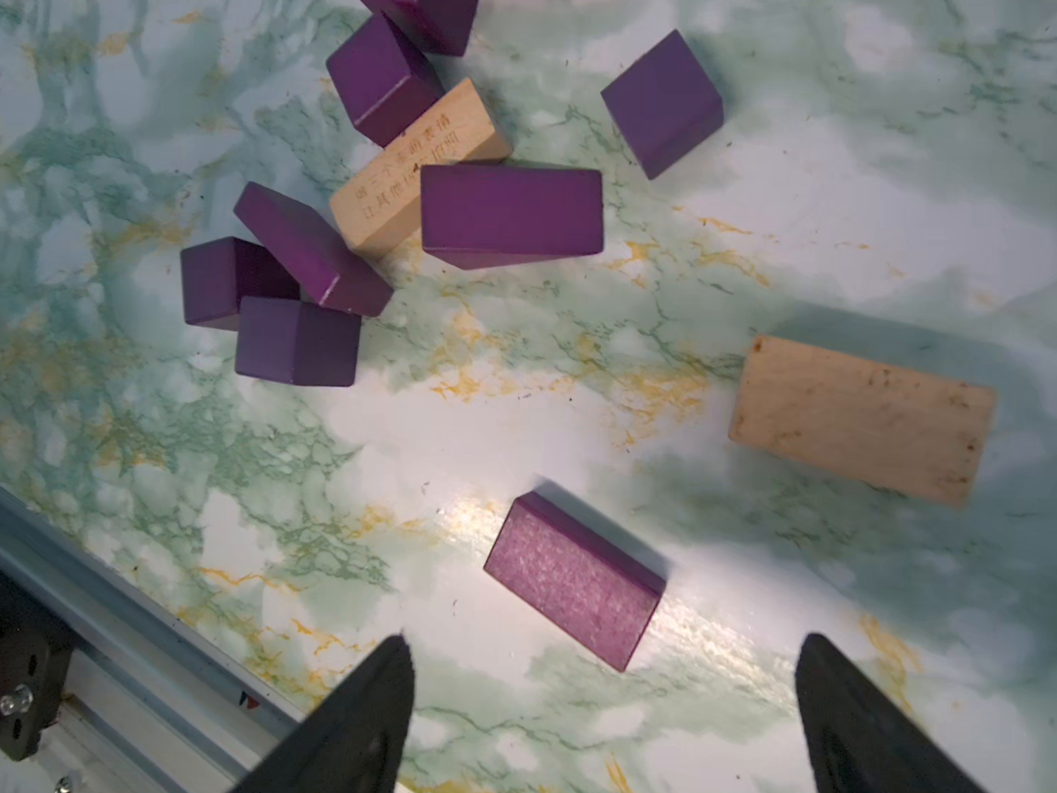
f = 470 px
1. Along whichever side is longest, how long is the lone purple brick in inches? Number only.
2.3
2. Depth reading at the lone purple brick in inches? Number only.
6.3
